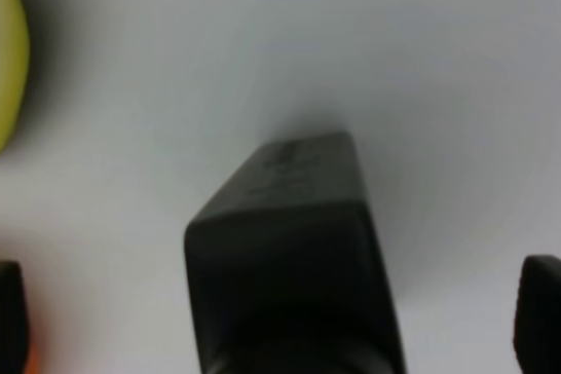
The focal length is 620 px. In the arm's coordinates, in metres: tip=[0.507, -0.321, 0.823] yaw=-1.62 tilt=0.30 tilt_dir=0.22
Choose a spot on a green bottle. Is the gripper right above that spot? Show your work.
Green bottle: at (287, 253)
Where the gripper would land: (278, 293)
Error right in the image ≈ 0.002 m
Error up in the image ≈ 0.013 m
Image right, in the arm's axes = (cos(yaw), sin(yaw)) = (cos(-1.62), sin(-1.62)) = (-0.049, -0.999)
Image up, in the arm's axes = (-sin(yaw), cos(yaw)) = (0.999, -0.049)
Move = error right × image right + error up × image up = 0.002 × (-0.049, -0.999) + 0.013 × (0.999, -0.049) = (0.013, -0.003) m
Goal = tip + move = (0.507, -0.321) + (0.013, -0.003) = (0.520, -0.324) m
Distance to move = √(0.013² + (-0.003)²) = 0.013 m
Lined up (within 0.02 m)? 0.013 < 0.02, so yes
